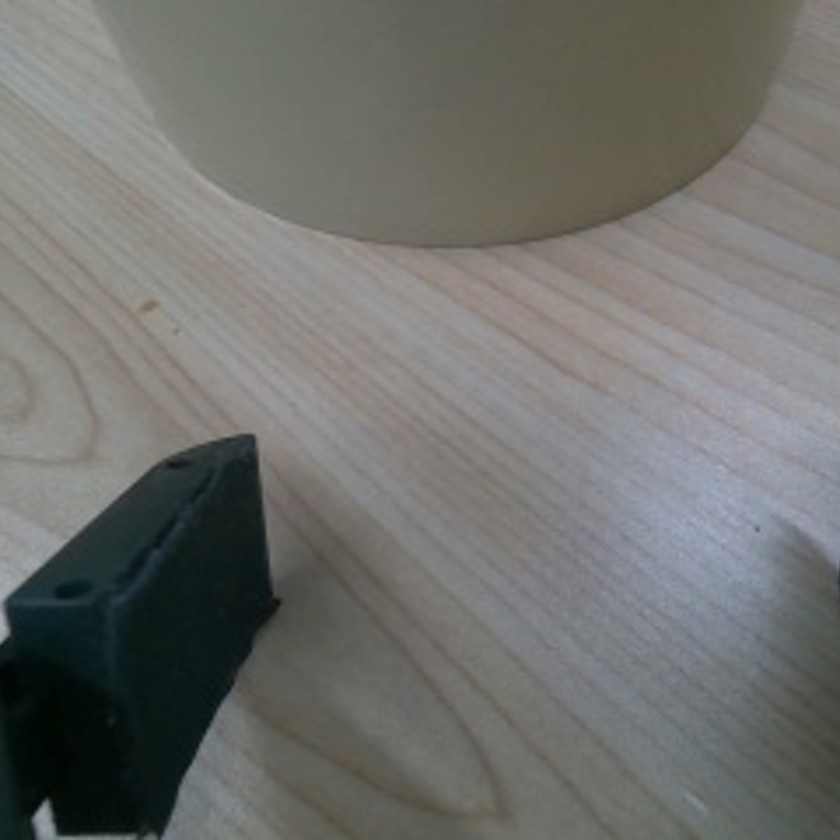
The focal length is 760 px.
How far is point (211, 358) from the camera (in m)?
0.120
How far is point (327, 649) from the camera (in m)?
0.098
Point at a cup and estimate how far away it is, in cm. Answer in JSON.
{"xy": [407, 120], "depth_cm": 11.0}
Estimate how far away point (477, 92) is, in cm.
10.6
